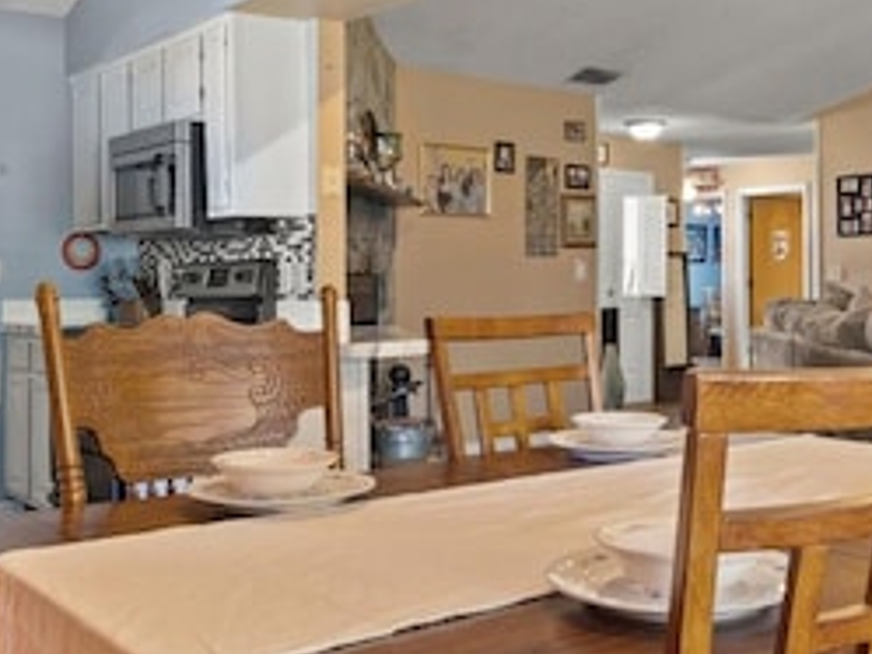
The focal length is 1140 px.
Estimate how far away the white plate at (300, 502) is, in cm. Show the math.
Opposite edges: (188, 498), (375, 490)
Physical span ≈ 25.3 cm
Span in the image = √((375 - 188)² + (498 - 490)²) = 187 px
Distance from the camera = focal length · physical span / span in the image = 1140 · 25.3 / 187 = 154.2 cm
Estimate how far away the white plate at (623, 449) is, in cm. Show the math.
Opposite edges: (547, 445), (683, 444)
Physical span ≈ 23.1 cm
Span in the image = √((683 - 547)² + (445 - 444)²) = 136 px
Distance from the camera = focal length · physical span / span in the image = 1140 · 23.1 / 136 = 193.6 cm
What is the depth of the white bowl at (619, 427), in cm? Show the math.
Opposite edges: (571, 428), (665, 428)
Physical span ≈ 16.0 cm
Span in the image = 665 - 571 = 94 px
Distance from the camera = focal length · physical span / span in the image = 1140 · 16.0 / 94 = 194.0 cm
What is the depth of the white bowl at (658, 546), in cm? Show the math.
Opposite edges: (600, 529), (737, 581)
Physical span ≈ 14.3 cm
Span in the image = √((737 - 600)² + (581 - 529)²) = 147 px
Distance from the camera = focal length · physical span / span in the image = 1140 · 14.3 / 147 = 110.9 cm
